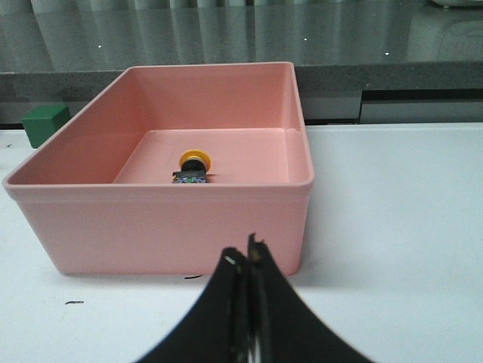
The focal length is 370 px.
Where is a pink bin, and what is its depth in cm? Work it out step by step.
Location: (174, 226)
Opposite edges: (16, 168), (313, 168)
Apparent size = 313 - 16 = 297 px
Physical size ~ 23.8 cm
Depth = focal length * physical size / apparent size = 370 * 23.8 / 297 = 29.6 cm
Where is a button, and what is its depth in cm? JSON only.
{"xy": [194, 166], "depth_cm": 42.9}
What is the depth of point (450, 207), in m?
0.399
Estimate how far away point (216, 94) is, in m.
0.553
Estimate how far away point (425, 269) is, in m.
0.326
